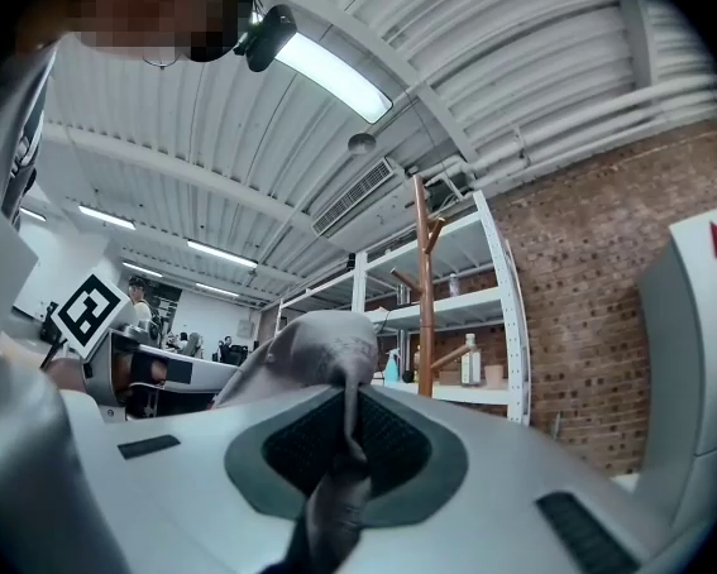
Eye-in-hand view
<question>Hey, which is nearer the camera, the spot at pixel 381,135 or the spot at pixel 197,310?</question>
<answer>The spot at pixel 381,135</answer>
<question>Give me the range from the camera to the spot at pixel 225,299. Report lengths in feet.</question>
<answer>~15.1 ft</answer>
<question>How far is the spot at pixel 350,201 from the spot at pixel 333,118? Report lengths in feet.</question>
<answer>~2.6 ft</answer>
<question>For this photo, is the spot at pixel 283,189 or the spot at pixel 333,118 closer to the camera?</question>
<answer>The spot at pixel 333,118</answer>
